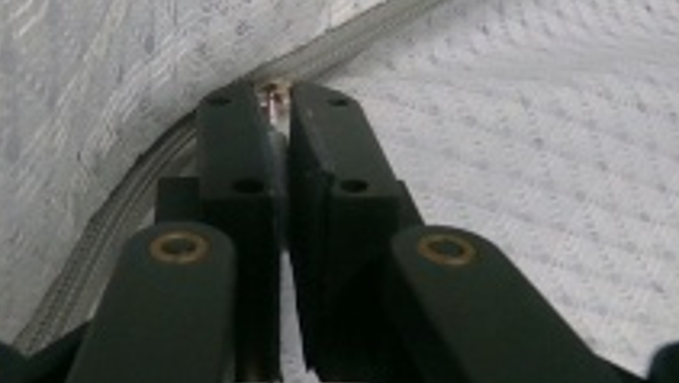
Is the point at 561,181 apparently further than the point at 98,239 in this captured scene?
Yes

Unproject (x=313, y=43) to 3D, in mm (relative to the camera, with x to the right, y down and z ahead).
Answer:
(-5, -27, 126)

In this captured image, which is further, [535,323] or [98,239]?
[98,239]

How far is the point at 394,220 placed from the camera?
0.272ft

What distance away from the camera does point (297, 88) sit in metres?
0.109

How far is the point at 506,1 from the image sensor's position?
0.158m

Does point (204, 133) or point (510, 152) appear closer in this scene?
point (204, 133)

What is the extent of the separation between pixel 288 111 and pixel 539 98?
6.3 centimetres

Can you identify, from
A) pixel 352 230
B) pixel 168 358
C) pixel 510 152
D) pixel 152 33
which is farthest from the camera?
pixel 510 152

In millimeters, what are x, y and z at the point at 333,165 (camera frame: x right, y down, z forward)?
(-1, -3, 87)

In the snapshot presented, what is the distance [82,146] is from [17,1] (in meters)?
0.026

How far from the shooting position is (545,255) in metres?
0.153

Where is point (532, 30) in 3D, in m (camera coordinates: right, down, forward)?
(0.042, -0.036, 0.162)

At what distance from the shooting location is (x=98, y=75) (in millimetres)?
100

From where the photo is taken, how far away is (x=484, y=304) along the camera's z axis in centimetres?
6.9

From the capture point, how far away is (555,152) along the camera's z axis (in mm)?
156

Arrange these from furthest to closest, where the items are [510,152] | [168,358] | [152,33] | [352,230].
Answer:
[510,152] → [152,33] → [352,230] → [168,358]

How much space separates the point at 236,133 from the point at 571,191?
88 mm

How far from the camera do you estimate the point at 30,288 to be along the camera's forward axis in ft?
0.308

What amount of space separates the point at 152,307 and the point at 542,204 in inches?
4.21

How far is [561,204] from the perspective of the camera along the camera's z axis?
15.6cm

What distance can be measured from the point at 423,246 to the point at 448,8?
8.3 centimetres
